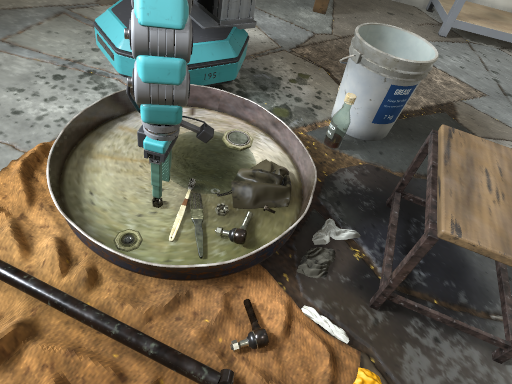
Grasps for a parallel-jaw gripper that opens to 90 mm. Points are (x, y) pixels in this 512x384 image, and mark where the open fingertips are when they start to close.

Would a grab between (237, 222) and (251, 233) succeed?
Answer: Yes

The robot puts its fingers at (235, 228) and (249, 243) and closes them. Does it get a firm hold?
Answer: Yes

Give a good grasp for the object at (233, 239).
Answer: [[236, 224], [251, 242]]

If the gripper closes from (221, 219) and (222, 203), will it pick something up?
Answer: Yes

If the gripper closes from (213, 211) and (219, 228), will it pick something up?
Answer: No

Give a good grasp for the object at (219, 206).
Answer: [[208, 208], [235, 213]]

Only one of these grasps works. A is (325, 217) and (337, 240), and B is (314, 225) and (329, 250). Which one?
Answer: A

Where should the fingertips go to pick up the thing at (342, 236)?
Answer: [[325, 218], [338, 240]]

